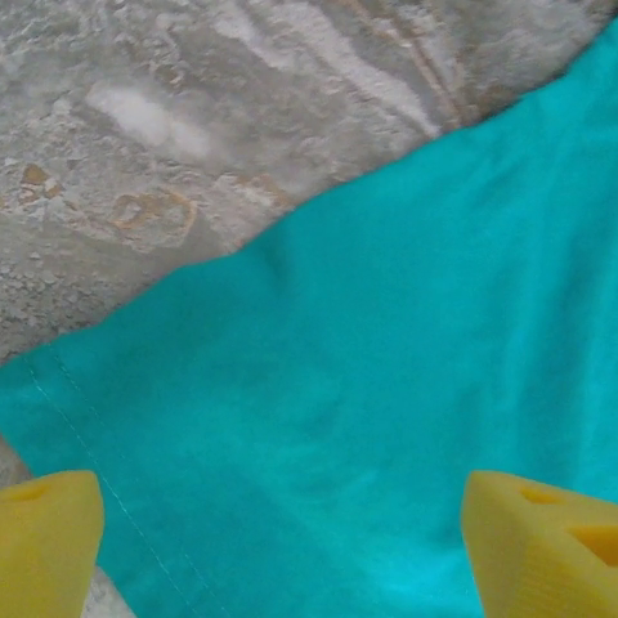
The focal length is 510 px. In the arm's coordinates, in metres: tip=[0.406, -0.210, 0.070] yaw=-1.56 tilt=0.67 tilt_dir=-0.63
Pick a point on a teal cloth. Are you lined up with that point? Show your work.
Teal cloth: at (283, 417)
Going straight down, the gripper lands at: (211, 454)
Gap right in the image ≈ 0.021 m
Gap up in the image ≈ 0.009 m
Image right, in the arm's axes = (cos(yaw), sin(yaw)) = (cos(-1.56), sin(-1.56)) = (0.011, -1.000)
Image up, in the arm's axes = (-sin(yaw), cos(yaw)) = (1.000, 0.011)
Move = gap right × image right + gap up × image up = 0.021 × (0.011, -1.000) + 0.009 × (1.000, 0.011) = (0.009, -0.021) m
New position = tip + move = (0.406, -0.210) + (0.009, -0.021) = (0.415, -0.231) m
Distance to move = √(0.009² + (-0.021)²) = 0.023 m
Lined up (within 0.02 m)? 0.023 ≥ 0.02, so no
